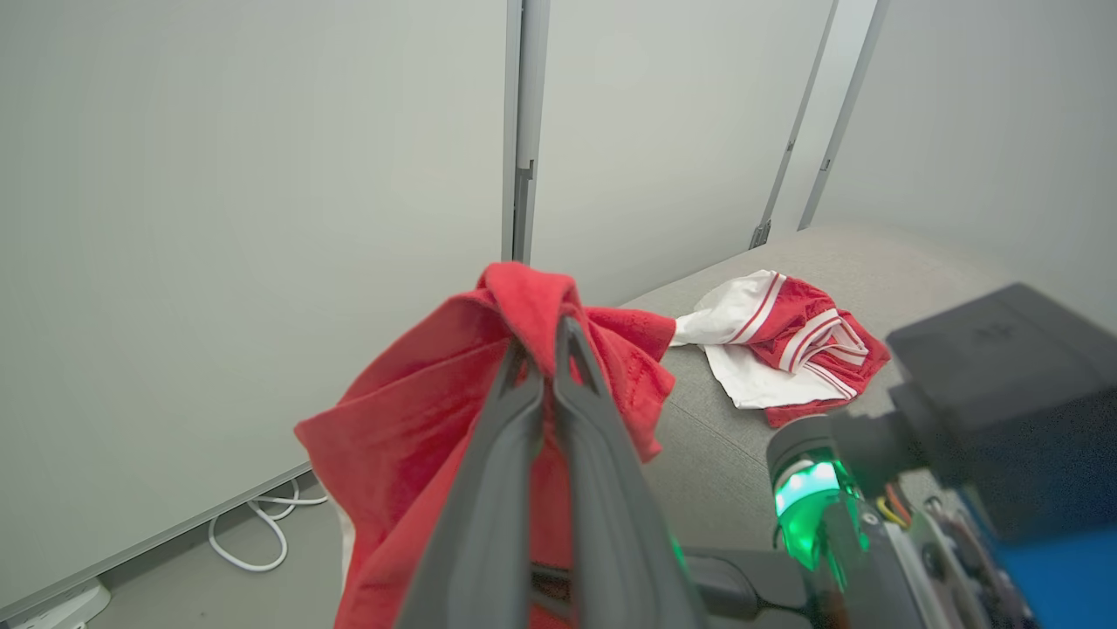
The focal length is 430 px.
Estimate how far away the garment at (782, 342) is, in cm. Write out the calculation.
True span ~ 15.8 cm
Endpoints: (730, 397), (828, 295)
Apparent span = sqrt((828 - 730)**2 + (397 - 295)**2) = 141 px
Distance = focal length * true span / apparent span = 430 * 15.8 / 141 = 48.2 cm
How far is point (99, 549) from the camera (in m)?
0.502
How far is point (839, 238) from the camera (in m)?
0.896
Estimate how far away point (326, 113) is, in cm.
49.5
